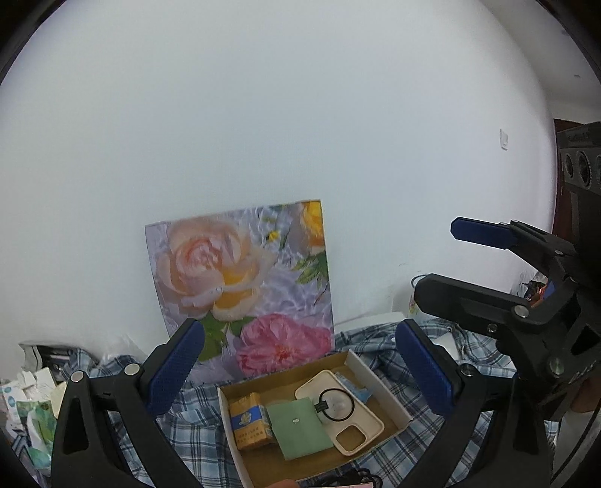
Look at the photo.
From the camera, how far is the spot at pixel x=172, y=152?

29.7 cm.

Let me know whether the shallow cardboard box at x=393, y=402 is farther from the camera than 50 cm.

No

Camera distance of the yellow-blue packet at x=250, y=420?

Roughly 25.4 cm from the viewpoint.

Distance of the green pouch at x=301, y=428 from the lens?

Close to 25.0 cm.

